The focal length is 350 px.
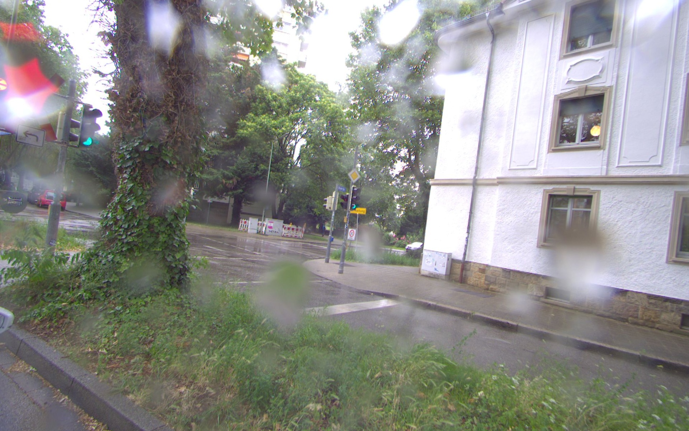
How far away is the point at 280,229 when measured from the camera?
33729 mm

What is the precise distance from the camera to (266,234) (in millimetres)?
32772

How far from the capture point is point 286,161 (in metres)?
33.1

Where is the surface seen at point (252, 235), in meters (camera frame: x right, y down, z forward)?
(-8.35, 0.84, 31.60)

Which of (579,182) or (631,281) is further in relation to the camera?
(579,182)

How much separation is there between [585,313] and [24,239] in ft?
49.4

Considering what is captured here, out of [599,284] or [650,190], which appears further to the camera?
[599,284]

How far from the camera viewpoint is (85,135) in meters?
6.97

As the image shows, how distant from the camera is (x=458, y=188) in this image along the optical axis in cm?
1407

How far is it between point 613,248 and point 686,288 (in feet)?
5.74

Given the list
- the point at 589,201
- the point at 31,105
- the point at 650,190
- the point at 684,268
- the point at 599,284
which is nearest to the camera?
the point at 31,105

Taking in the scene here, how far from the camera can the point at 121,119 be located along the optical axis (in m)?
32.6

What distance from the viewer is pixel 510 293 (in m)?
11.9

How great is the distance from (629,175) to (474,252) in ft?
17.0

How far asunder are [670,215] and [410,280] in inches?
291

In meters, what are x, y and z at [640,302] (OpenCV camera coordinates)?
(7.82, 1.97, 9.42)

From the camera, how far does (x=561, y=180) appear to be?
11.1m

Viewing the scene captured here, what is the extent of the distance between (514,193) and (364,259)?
25.8 ft

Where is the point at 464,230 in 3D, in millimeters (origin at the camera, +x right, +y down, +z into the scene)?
(4591, 202, 13712)

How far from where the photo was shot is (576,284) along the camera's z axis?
34.5ft

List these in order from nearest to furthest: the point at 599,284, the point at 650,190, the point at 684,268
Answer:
1. the point at 684,268
2. the point at 650,190
3. the point at 599,284

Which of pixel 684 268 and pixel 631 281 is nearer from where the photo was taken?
pixel 684 268

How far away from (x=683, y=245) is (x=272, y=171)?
3312 centimetres
